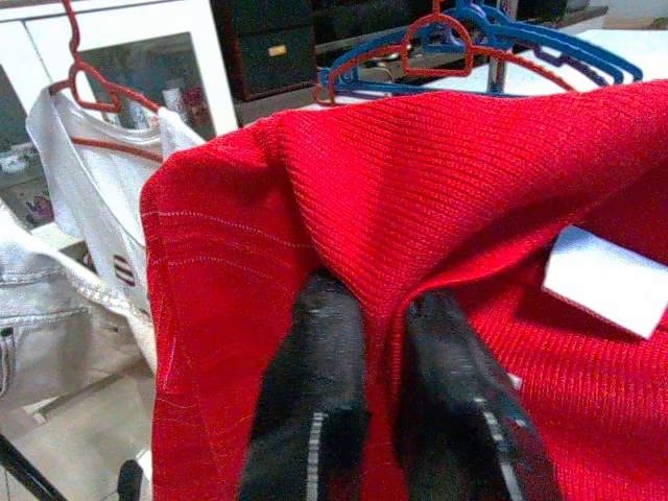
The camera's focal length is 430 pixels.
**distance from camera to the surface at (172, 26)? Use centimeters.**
~82.2 centimeters

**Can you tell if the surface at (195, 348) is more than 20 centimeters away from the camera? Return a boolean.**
False

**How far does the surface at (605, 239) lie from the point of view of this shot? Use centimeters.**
~8.5 centimeters

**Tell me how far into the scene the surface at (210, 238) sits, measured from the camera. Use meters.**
~0.106 meters

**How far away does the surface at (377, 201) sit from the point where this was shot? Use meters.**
~0.081 meters

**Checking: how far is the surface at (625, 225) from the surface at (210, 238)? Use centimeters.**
~9.2 centimeters

